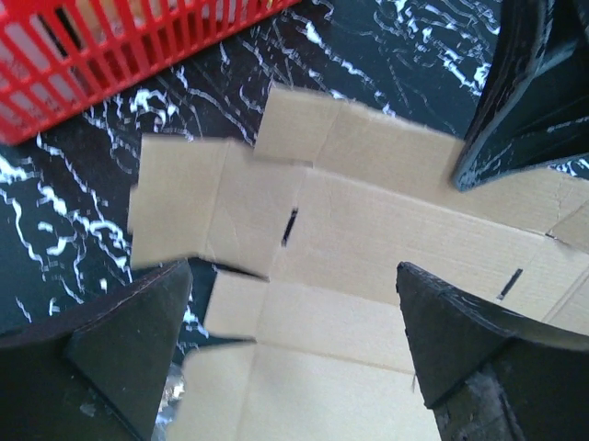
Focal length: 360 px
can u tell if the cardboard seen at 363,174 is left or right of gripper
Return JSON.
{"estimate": "right"}
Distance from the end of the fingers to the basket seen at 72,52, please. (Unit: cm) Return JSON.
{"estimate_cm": 23.7}
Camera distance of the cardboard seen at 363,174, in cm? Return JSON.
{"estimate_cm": 21.8}
